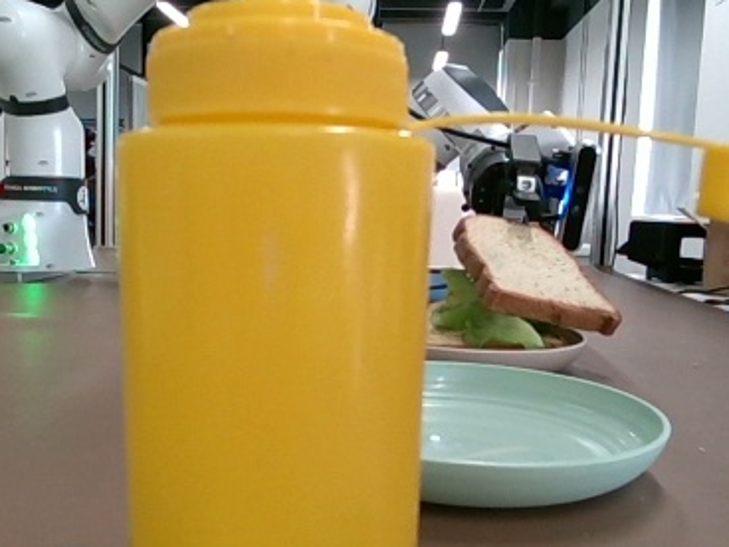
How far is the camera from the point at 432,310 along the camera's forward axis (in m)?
0.665

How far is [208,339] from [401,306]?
0.090 feet

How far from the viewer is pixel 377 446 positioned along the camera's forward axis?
0.107 m

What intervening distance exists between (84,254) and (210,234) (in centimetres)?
115.2

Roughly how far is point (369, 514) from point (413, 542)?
0.74 inches

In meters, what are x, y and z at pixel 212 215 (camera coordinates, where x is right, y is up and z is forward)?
(-0.020, 0.007, 0.098)

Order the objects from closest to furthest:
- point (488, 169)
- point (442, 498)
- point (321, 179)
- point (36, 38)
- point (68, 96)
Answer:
point (321, 179), point (442, 498), point (488, 169), point (36, 38), point (68, 96)

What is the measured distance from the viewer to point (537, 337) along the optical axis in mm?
597

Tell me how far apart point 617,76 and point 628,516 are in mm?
1603

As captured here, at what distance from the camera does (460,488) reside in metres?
0.297

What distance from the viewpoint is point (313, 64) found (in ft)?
0.339

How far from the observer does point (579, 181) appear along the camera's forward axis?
774 millimetres

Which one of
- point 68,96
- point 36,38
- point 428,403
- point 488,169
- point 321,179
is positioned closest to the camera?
point 321,179

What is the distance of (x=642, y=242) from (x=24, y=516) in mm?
1539

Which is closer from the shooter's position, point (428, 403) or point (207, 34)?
point (207, 34)

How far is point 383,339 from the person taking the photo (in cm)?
10.6

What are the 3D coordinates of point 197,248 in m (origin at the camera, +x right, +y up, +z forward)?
(-0.022, 0.003, 0.099)

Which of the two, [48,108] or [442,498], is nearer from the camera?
[442,498]

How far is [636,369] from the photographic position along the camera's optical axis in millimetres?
627

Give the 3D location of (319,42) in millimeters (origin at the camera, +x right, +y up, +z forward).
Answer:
(-6, 31, 104)

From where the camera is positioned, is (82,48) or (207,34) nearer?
(207,34)

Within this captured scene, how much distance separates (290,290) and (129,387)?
0.107ft

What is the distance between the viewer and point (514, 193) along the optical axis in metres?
0.713
